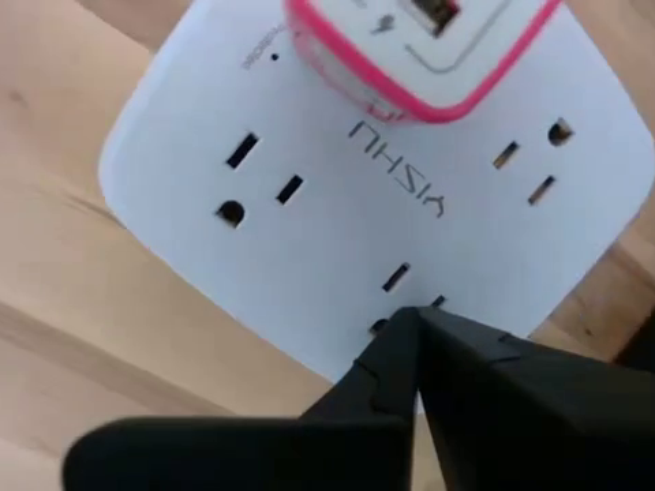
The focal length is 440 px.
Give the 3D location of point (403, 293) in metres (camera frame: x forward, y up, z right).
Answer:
(0.101, -0.011, 0.018)

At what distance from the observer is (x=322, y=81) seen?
0.291ft

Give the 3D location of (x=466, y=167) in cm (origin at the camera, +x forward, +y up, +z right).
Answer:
(9.5, 1.7, 3.1)

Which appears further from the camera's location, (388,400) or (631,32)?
(631,32)

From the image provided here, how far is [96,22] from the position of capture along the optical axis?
106 mm

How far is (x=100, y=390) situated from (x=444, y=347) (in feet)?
0.312

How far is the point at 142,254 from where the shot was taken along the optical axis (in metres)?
0.117

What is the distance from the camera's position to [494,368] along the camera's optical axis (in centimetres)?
5.8

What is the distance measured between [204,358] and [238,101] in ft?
0.232

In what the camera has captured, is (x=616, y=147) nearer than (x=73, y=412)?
Yes

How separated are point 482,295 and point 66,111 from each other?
107 millimetres

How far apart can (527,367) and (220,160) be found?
2.67 inches

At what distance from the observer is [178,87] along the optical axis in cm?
8.7

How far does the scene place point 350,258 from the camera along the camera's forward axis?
0.097 meters

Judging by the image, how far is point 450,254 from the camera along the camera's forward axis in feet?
0.326

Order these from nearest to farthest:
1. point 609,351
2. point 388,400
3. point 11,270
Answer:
point 388,400
point 11,270
point 609,351

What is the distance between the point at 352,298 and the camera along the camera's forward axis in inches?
3.90
